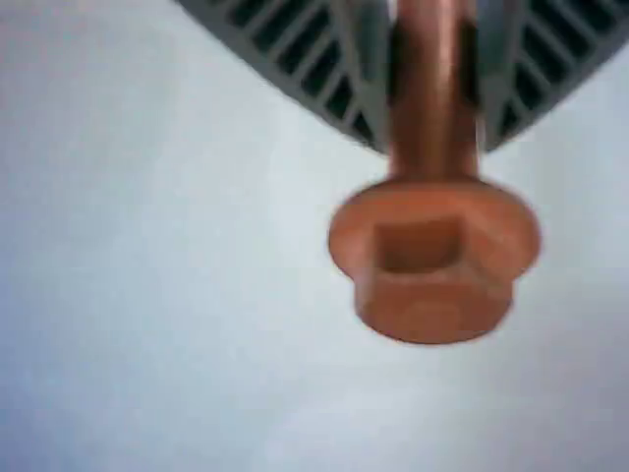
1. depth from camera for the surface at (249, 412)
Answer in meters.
0.223
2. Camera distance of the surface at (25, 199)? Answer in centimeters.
17.1
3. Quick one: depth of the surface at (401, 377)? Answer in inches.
8.2
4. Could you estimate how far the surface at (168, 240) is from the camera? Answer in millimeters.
178
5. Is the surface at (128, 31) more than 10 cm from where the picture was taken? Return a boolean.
True
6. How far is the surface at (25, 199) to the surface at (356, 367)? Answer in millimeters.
155
